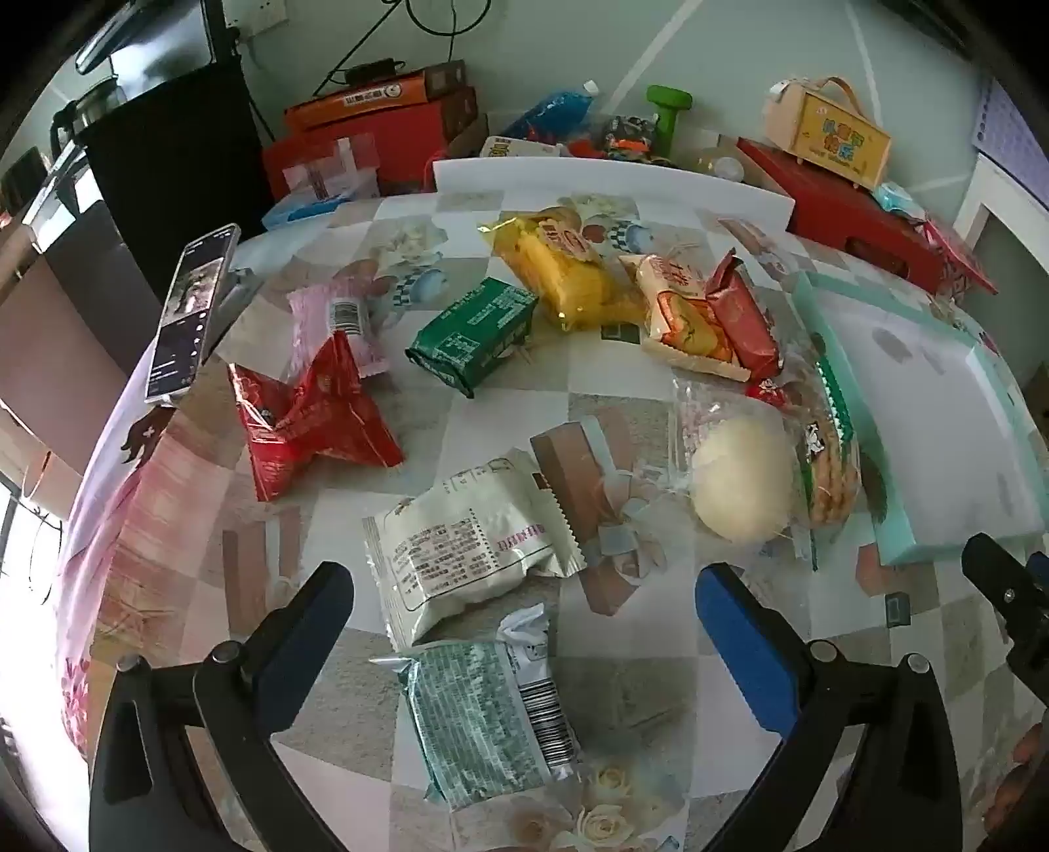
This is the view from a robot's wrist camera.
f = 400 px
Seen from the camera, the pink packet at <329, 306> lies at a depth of 20.9 centimetres.
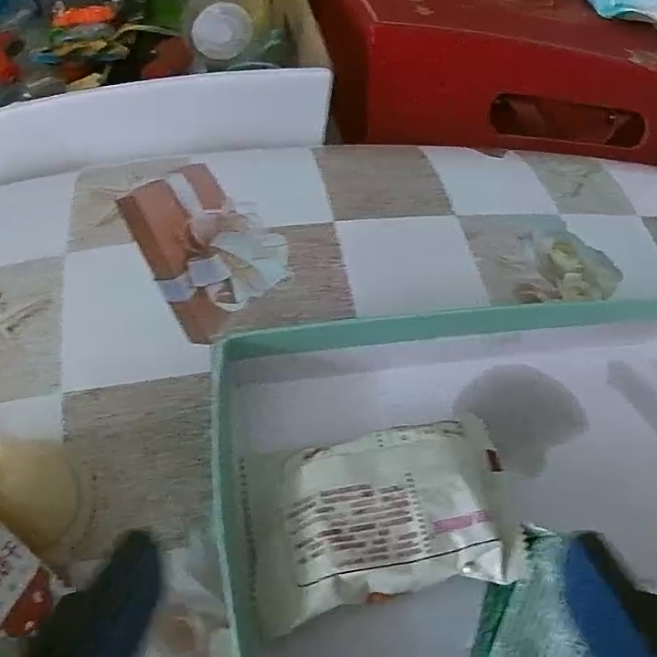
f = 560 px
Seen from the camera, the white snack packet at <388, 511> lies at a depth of 16.8 centimetres.
